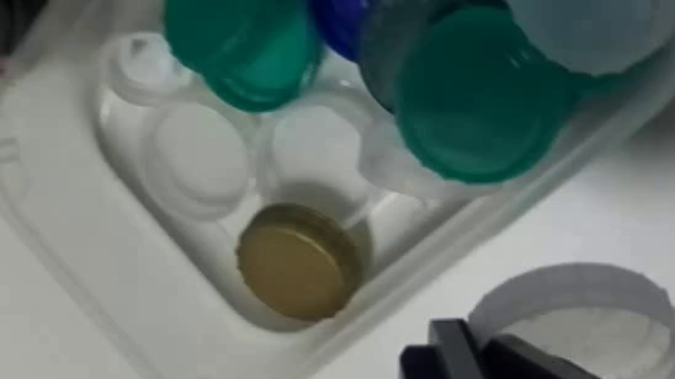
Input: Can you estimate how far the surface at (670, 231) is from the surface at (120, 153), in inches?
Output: approximately 6.8 in
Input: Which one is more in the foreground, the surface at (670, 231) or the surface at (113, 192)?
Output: the surface at (670, 231)
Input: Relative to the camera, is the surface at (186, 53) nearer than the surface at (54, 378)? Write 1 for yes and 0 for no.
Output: 1
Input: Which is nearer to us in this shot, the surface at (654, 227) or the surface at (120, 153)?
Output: the surface at (654, 227)
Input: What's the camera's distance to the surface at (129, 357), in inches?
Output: approximately 9.7 in
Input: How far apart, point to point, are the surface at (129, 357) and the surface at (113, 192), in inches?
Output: approximately 2.5 in
